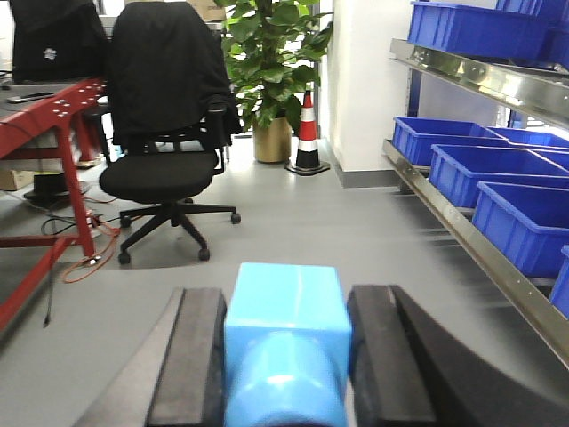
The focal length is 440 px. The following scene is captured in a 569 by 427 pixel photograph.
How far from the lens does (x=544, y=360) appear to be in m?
1.604

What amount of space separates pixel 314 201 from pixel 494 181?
1.131 meters

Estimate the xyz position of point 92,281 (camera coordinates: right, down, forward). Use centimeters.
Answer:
(-82.1, 35.4, 207.1)

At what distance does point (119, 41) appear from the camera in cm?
217.9

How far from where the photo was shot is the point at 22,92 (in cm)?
199.9

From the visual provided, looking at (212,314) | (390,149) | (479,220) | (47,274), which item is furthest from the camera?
(390,149)

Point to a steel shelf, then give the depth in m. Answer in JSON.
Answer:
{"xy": [462, 235], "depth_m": 1.680}

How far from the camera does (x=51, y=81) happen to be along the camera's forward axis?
2199 millimetres

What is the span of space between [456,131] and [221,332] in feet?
8.641

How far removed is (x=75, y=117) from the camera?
85.33 inches

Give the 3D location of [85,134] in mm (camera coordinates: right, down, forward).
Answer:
(-914, -295, 2235)

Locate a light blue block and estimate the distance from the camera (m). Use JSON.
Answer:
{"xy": [284, 307], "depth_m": 0.103}

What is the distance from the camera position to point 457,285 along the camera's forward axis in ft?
6.513

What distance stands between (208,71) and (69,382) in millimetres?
1413

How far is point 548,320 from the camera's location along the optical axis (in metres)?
1.215

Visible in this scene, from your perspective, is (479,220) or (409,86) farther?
(409,86)

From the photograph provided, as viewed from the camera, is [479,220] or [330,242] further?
[330,242]

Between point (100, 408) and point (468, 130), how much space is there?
8.809ft

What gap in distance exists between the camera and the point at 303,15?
286.8 cm
